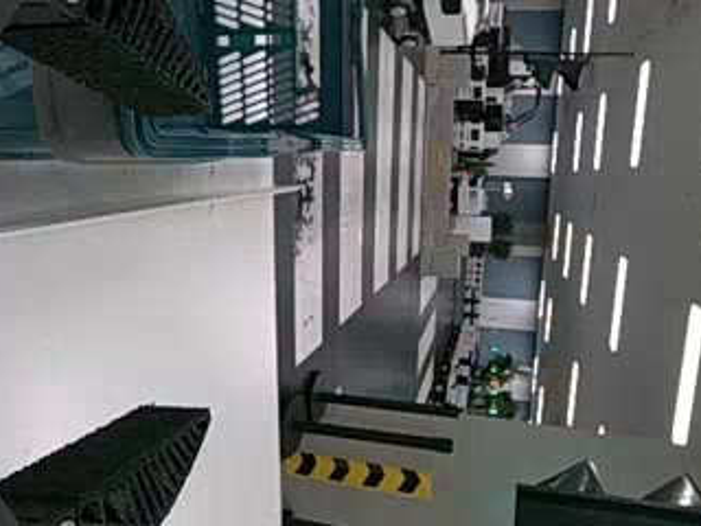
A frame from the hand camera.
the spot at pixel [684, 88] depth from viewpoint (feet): 13.7
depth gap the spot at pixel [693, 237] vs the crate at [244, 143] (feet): 11.6
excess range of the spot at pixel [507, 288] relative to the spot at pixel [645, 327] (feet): 22.2
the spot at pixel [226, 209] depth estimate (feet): 1.7
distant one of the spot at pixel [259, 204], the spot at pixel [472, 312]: spot at pixel [472, 312]
